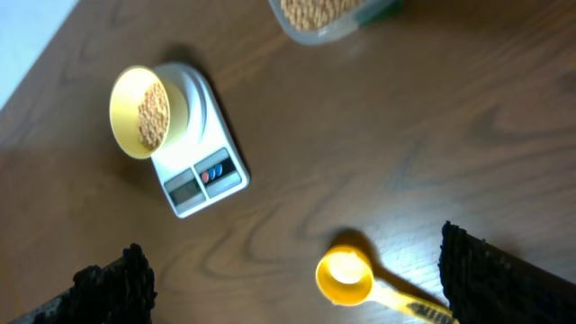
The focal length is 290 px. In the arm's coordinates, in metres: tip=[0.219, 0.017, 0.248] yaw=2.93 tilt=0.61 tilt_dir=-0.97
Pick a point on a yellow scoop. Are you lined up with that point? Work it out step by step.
Yellow scoop: pixel (348, 286)
Going straight down, the gripper lands at: (392, 186)
Error right in the image: about -0.047 m
Error up in the image: about -0.121 m
Image right, in the arm's axes = (cos(yaw), sin(yaw)) = (cos(2.93), sin(2.93)) = (-0.978, 0.210)
Image up, in the arm's axes = (-sin(yaw), cos(yaw)) = (-0.210, -0.978)
Move = error right * image right + error up * image up = -0.047 * (-0.978, 0.210) + (-0.121) * (-0.210, -0.978) = (0.071, 0.108) m
Goal = tip + move = (0.219, 0.017) + (0.071, 0.108) = (0.290, 0.125) m
Distance to move = sqrt(0.071^2 + 0.108^2) = 0.129 m
Lined up (within 0.02 m)? 0.129 >= 0.02, so no
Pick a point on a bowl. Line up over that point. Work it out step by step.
Bowl: pixel (135, 80)
Going straight down, the gripper lands at: (392, 186)
Error right in the image: about -0.327 m
Error up in the image: about 0.138 m
Image right, in the arm's axes = (cos(yaw), sin(yaw)) = (cos(2.93), sin(2.93)) = (-0.978, 0.210)
Image up, in the arm's axes = (-sin(yaw), cos(yaw)) = (-0.210, -0.978)
Move = error right * image right + error up * image up = -0.327 * (-0.978, 0.210) + 0.138 * (-0.210, -0.978) = (0.291, -0.204) m
Goal = tip + move = (0.219, 0.017) + (0.291, -0.204) = (0.510, -0.187) m
Distance to move = sqrt(0.291^2 + (-0.204)^2) = 0.355 m
Already lined up (within 0.02 m)? 0.355 >= 0.02, so no
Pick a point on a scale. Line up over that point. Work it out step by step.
Scale: pixel (199, 166)
Going straight down, the gripper lands at: (392, 186)
Error right in the image: about -0.266 m
Error up in the image: about 0.019 m
Image right, in the arm's axes = (cos(yaw), sin(yaw)) = (cos(2.93), sin(2.93)) = (-0.978, 0.210)
Image up, in the arm's axes = (-sin(yaw), cos(yaw)) = (-0.210, -0.978)
Move = error right * image right + error up * image up = -0.266 * (-0.978, 0.210) + 0.019 * (-0.210, -0.978) = (0.256, -0.074) m
Goal = tip + move = (0.219, 0.017) + (0.256, -0.074) = (0.475, -0.057) m
Distance to move = sqrt(0.256^2 + (-0.074)^2) = 0.266 m
Already lined up (within 0.02 m)? 0.266 >= 0.02, so no
